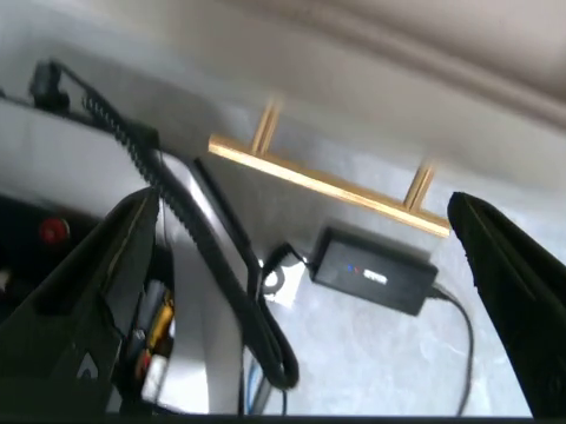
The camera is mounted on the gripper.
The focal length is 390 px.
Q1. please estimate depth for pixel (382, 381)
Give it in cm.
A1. 79.9

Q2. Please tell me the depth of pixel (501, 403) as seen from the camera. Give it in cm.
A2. 81.3

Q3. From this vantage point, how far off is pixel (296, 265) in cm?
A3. 73.8

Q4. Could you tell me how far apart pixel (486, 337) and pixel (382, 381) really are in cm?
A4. 22.6

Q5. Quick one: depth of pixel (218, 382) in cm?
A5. 49.7

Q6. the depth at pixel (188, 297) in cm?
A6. 47.9

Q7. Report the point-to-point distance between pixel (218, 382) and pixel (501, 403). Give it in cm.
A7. 65.4

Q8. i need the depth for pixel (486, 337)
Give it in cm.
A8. 77.7

